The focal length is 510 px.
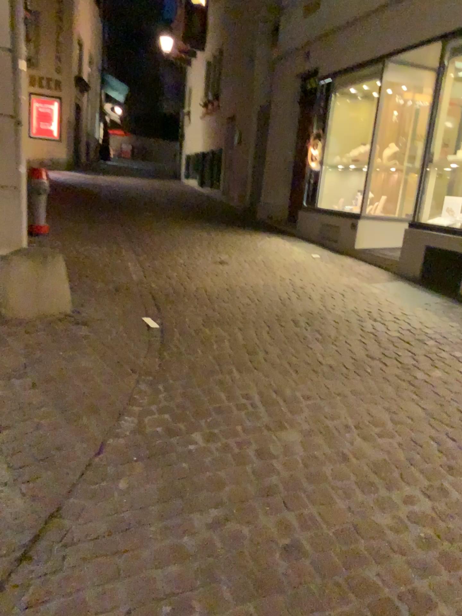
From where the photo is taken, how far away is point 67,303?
367cm

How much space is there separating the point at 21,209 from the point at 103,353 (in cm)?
130

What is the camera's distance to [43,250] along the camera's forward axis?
3.73 m

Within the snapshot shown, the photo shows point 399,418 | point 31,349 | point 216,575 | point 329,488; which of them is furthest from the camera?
point 31,349

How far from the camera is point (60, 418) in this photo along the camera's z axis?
2469 millimetres

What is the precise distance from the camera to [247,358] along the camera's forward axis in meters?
3.21

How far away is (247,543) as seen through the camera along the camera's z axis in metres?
1.74

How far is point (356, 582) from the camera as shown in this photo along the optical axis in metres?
1.57

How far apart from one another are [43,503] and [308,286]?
3.40 meters

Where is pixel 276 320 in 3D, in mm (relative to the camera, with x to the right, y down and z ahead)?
(356, 144, 3910)

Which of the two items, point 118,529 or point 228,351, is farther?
point 228,351

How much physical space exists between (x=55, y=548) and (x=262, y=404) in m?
1.24

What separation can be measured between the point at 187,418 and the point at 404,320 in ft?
7.25

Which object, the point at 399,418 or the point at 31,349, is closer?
the point at 399,418

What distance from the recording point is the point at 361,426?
8.09ft

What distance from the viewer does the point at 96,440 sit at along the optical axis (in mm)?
2338

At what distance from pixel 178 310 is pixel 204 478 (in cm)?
206

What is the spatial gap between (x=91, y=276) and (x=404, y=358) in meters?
2.79

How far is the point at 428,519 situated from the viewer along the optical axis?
6.08 feet

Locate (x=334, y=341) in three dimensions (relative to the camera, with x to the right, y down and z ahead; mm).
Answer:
(718, 278, 3520)

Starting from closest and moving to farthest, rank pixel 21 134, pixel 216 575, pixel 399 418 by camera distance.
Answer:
pixel 216 575, pixel 399 418, pixel 21 134

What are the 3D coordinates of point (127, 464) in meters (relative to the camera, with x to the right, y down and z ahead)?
(-0.44, 0.69, 2.18)

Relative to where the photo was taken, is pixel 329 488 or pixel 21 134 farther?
pixel 21 134
